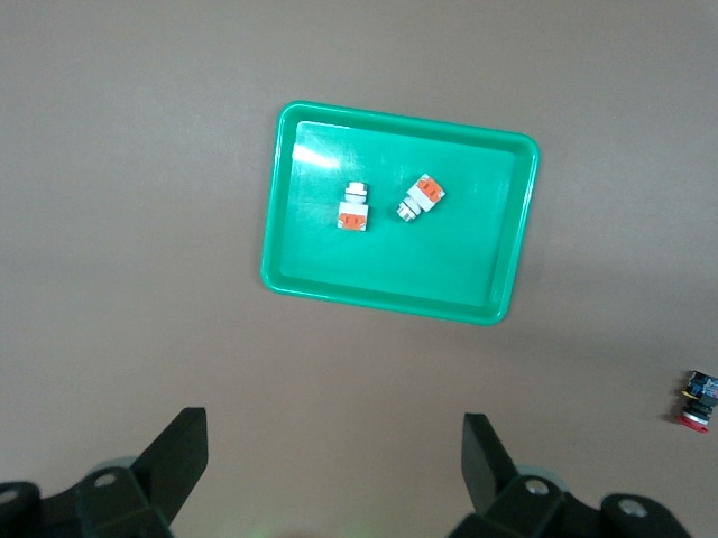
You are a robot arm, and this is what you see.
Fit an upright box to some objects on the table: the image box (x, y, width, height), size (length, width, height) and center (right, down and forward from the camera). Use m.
green plastic tray: [261, 102, 279, 223], [0.334, 0.252, 0.023], [0.049, -0.070, 0.580] m

